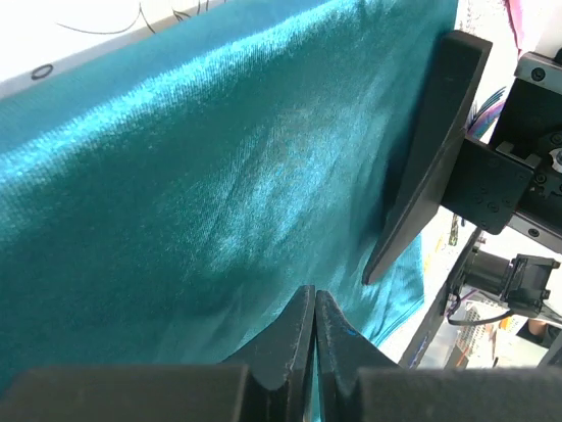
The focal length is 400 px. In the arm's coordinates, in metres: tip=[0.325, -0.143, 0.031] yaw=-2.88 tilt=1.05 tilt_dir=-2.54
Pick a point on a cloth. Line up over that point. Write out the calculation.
Cloth: pixel (191, 176)
Where the gripper would land: (284, 284)
Offset right in the image ~ -0.038 m
Offset up in the image ~ 0.060 m
Image right, in the arm's axes = (cos(yaw), sin(yaw)) = (cos(-2.88), sin(-2.88)) = (-0.966, -0.259)
Image up, in the arm's axes = (-sin(yaw), cos(yaw)) = (0.259, -0.966)
Move = offset right * image right + offset up * image up = -0.038 * (-0.966, -0.259) + 0.060 * (0.259, -0.966) = (0.052, -0.048) m
Target = tip + move = (0.325, -0.143) + (0.052, -0.048) = (0.377, -0.191) m
Length of the move = sqrt(0.052**2 + (-0.048)**2) = 0.071 m
Lined up to begin with (within 0.02 m)? 0.071 >= 0.02, so no
